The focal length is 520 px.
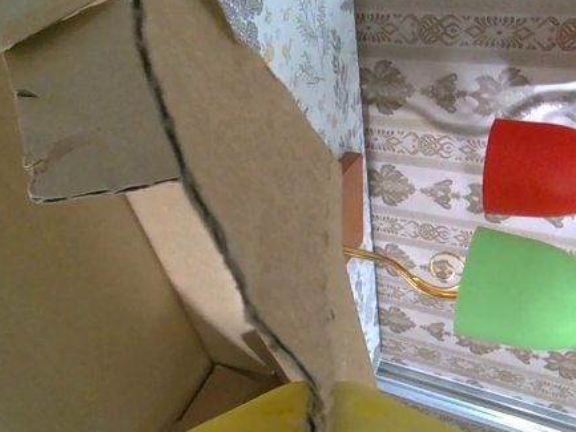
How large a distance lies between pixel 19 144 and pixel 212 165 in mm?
196

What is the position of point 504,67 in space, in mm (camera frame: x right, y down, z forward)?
(222, -152, 517)

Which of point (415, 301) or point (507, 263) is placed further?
point (415, 301)

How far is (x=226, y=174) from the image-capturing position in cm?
6.6

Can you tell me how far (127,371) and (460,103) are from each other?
0.440m

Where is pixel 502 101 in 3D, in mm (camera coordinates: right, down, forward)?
(229, -122, 542)

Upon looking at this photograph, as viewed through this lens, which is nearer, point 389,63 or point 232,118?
point 232,118

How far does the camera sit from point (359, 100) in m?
0.597

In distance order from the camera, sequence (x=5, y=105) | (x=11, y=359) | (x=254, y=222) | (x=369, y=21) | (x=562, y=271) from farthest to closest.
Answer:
(x=369, y=21), (x=562, y=271), (x=11, y=359), (x=5, y=105), (x=254, y=222)

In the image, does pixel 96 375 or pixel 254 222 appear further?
pixel 96 375

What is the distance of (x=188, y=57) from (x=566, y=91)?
53.6cm

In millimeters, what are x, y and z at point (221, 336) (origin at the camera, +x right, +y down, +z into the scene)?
(-45, 82, 356)

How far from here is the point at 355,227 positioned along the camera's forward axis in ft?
1.991

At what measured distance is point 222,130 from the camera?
68 mm

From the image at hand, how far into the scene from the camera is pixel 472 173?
61.3 cm

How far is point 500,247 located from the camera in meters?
0.351

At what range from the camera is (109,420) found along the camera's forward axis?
306 millimetres

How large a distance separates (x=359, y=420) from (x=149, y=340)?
273 mm

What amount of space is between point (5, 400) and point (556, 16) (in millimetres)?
517

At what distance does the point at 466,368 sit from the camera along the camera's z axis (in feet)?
2.809

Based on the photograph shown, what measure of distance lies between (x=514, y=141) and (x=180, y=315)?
0.289 m

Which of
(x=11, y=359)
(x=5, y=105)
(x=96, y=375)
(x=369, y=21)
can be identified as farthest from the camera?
(x=369, y=21)

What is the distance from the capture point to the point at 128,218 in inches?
11.52
